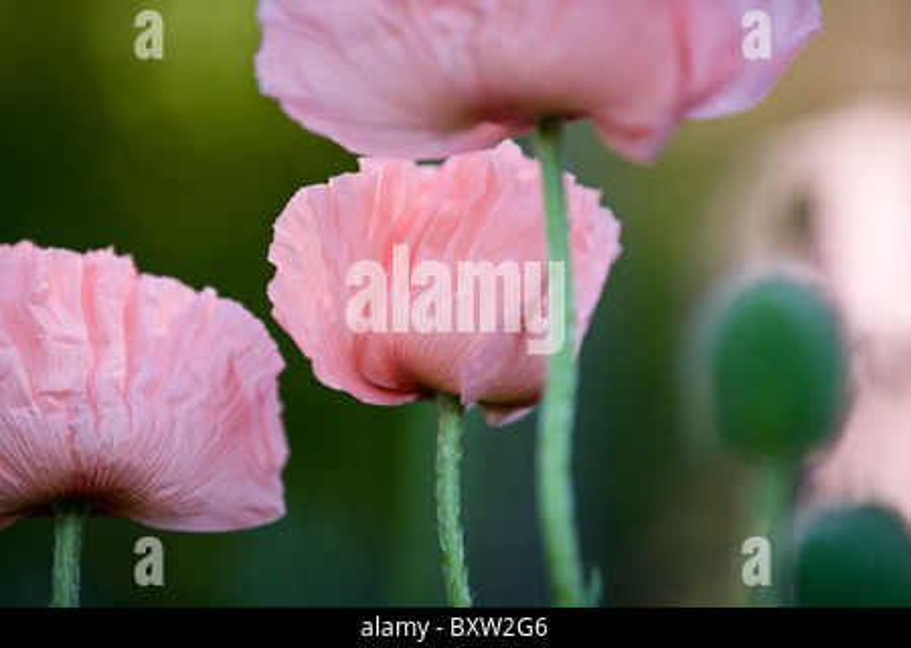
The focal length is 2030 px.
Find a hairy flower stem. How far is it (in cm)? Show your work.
Location: (557, 393)
Edge pixels: (553, 118), (565, 604)
Size in the image = √((565 − 553)² + (604 − 118)²) = 486 px
Real size ≈ 13.0 cm
Depth = focal length × real size / size in the image = 2030 × 13.0 / 486 = 54.3 cm
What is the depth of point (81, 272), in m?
0.669
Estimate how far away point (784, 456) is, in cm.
80.5
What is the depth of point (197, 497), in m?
0.670
